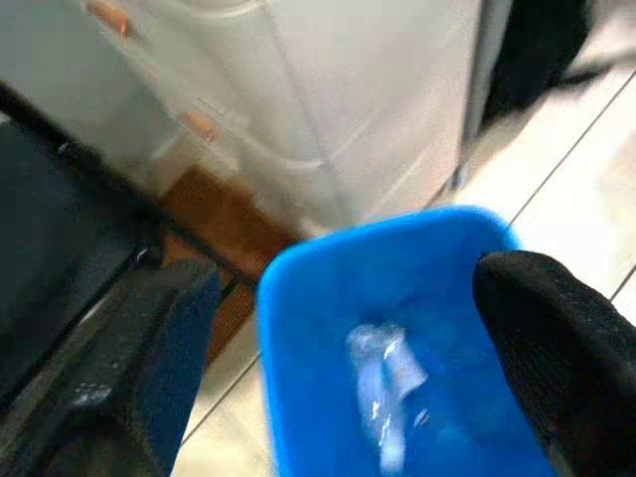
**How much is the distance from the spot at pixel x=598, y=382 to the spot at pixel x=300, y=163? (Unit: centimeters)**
34.4 centimeters.

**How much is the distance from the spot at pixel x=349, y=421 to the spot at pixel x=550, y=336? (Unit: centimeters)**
50.3 centimeters.

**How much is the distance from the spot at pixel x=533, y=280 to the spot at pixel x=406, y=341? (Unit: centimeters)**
59.5 centimeters.

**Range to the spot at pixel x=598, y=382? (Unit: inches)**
2.4 inches.

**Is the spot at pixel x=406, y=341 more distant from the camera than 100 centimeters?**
No.

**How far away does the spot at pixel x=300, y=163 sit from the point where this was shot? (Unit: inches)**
15.2 inches.

